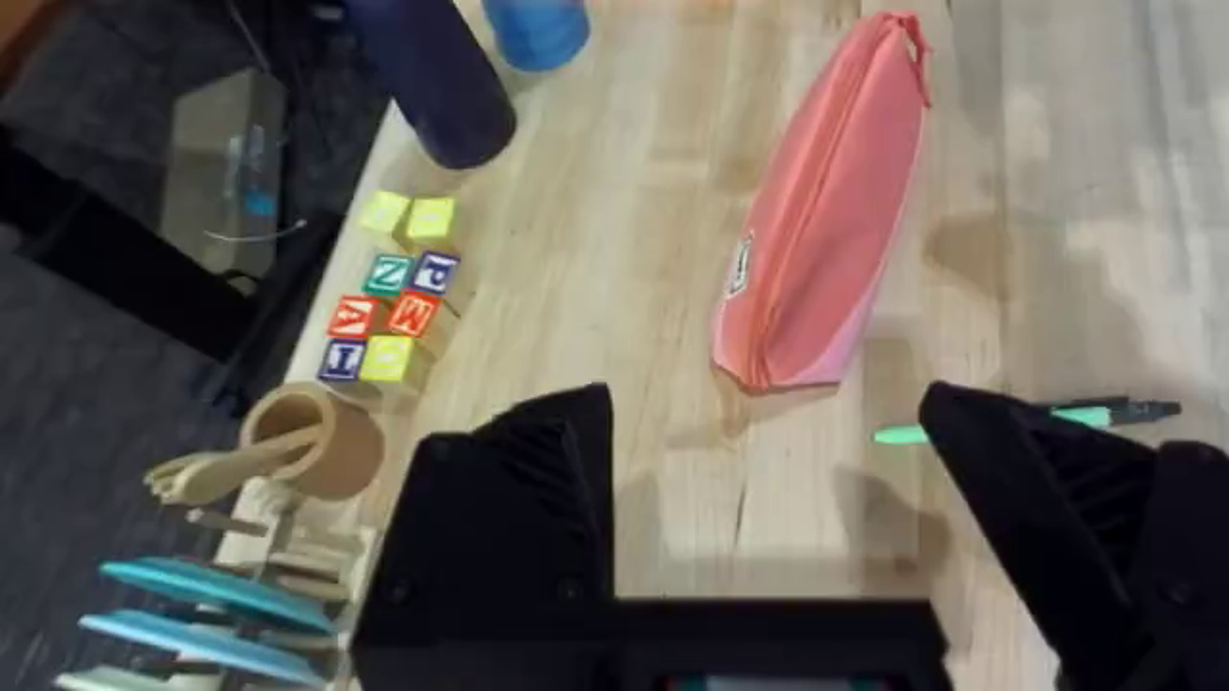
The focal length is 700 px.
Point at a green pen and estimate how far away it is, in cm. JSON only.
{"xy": [901, 436], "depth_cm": 37.3}
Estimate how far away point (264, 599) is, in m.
0.316
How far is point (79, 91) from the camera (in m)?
2.101
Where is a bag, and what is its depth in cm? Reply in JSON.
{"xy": [817, 212], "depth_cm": 34.3}
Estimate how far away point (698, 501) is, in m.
0.388
